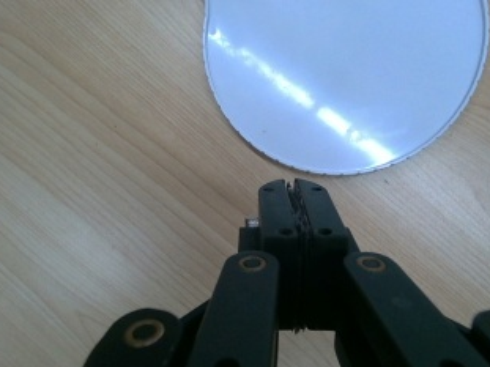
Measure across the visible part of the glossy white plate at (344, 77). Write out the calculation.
Physical size: about 15.7 cm
Edges: (211, 87), (475, 87)
Size in pixels = 475 - 211 = 264 px
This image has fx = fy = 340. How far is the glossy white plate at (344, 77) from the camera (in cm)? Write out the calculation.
Depth = focal length * physical size / size in pixels = 340 * 15.7 / 264 = 20.2 cm
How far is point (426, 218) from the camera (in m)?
0.214
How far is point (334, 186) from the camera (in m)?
0.221
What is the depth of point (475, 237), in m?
0.211
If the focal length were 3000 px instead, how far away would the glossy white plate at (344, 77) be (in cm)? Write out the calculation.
Depth = focal length * physical size / size in pixels = 3000 * 15.7 / 264 = 178.4 cm
